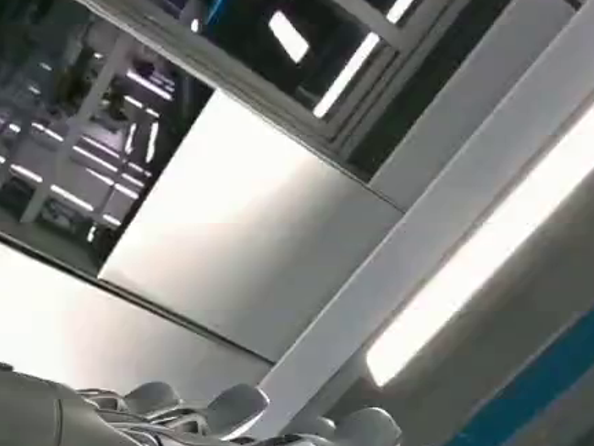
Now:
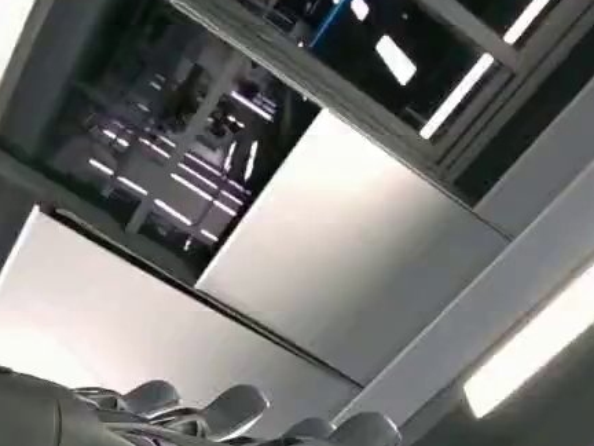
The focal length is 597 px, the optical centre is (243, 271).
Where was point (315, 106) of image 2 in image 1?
[209, 88]
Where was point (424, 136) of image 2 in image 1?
[317, 115]
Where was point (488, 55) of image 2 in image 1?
[374, 34]
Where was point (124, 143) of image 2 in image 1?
[15, 129]
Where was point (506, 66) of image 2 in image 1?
[391, 44]
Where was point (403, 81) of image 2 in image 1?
[296, 60]
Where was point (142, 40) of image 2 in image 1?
[26, 19]
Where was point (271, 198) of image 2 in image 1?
[171, 181]
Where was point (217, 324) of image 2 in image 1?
[125, 311]
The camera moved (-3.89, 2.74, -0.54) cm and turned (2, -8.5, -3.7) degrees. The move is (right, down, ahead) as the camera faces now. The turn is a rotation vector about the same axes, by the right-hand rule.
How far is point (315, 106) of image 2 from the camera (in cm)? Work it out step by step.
Match in image 1: (209, 88)
Lens distortion: small
With the camera's turn undone = (209, 88) rotated by (-2, 8.5, 3.7) degrees = (309, 111)
Parallax in x = 309 − 315 = -6 px, too small to triangulate
Estimated depth ≈ 323.1 cm
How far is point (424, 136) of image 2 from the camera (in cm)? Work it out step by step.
Match in image 1: (317, 115)
Lens distortion: small
With the camera's turn undone = (317, 115) rotated by (-2, 8.5, 3.7) degrees = (418, 141)
Parallax in x = 418 − 424 = -6 px, too small to triangulate
Estimated depth ≈ 328.1 cm
